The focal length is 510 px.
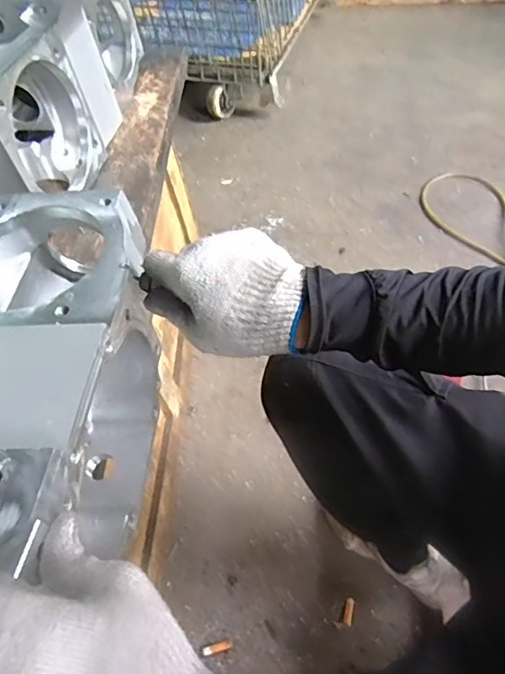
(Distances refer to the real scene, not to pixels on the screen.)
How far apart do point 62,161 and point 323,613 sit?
79.8 cm

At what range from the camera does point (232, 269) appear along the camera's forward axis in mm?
364

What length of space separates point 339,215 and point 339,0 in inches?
56.85

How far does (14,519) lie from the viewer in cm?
30.2

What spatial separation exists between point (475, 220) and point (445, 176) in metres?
0.196

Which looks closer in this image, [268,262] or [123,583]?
[123,583]

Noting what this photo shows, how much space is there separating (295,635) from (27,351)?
0.671 meters

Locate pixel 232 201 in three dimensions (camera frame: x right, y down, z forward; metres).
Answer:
(-0.048, -0.393, 1.489)

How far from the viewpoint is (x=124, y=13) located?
2.849 feet

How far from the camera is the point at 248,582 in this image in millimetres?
886

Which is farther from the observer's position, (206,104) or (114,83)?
(206,104)

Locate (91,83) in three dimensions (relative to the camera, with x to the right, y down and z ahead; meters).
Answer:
(-0.232, -0.380, 0.793)

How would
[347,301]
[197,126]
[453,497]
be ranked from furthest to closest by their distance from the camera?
[197,126], [453,497], [347,301]

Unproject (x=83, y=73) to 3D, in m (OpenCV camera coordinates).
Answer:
(-0.240, -0.388, 0.781)

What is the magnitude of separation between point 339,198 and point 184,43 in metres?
0.736

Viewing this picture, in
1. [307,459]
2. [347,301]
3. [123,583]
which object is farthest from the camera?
[307,459]

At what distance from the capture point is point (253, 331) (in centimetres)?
36.0

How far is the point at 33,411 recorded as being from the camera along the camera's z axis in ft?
1.168

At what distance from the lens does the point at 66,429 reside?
0.341 meters

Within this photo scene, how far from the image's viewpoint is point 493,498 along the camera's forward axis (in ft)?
1.603

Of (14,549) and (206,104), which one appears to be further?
(206,104)

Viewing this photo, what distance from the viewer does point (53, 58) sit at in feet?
2.192

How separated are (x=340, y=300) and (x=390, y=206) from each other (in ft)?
3.649
